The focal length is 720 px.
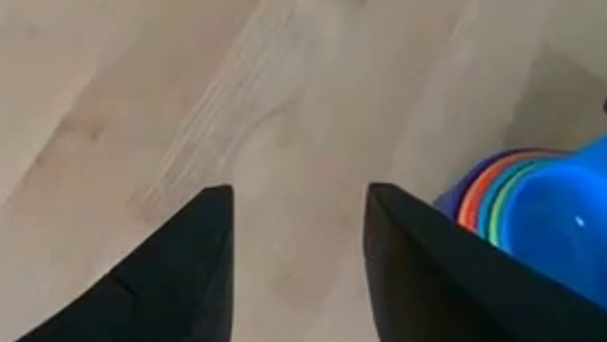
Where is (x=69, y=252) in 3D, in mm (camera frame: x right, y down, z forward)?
(-100, 35, 302)

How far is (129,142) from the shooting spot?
322 millimetres

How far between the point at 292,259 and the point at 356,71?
10.0cm

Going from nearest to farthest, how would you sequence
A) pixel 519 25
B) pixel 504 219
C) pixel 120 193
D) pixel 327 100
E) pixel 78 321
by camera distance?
pixel 78 321 → pixel 504 219 → pixel 120 193 → pixel 327 100 → pixel 519 25

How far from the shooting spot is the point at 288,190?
33.4 cm

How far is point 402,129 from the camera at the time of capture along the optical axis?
357 millimetres

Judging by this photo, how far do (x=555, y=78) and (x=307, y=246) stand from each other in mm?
165

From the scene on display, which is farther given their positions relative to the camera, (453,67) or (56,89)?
(453,67)

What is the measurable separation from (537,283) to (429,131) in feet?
0.944

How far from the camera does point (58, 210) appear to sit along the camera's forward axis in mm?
306

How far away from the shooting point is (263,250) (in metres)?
0.323

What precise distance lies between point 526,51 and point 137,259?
0.344 metres

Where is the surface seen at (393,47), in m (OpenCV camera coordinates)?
(0.046, -0.064, 0.369)

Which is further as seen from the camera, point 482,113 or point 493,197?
point 482,113

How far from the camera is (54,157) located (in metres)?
0.312

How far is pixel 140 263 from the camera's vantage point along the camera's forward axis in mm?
78

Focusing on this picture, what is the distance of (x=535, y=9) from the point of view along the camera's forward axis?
1.300ft

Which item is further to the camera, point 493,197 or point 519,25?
point 519,25

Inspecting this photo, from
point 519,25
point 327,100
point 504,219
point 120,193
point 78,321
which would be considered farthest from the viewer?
point 519,25

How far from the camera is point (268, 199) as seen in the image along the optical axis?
12.99 inches

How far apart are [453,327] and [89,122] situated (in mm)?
270

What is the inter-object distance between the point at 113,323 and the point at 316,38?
306 millimetres

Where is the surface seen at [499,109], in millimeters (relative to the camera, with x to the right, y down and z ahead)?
(99, -32, 373)
